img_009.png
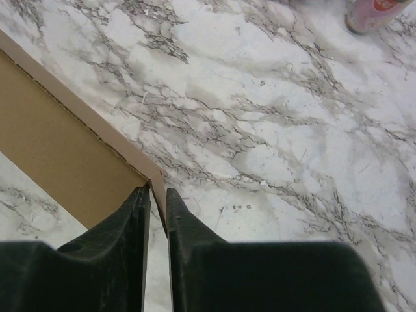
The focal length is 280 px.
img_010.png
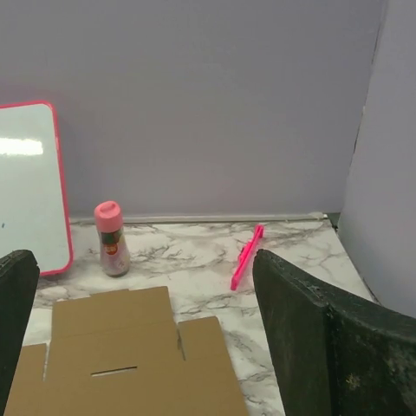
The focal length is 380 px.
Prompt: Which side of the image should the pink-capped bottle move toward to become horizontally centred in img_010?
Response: Right.

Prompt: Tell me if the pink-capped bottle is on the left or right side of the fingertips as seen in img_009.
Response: Right.

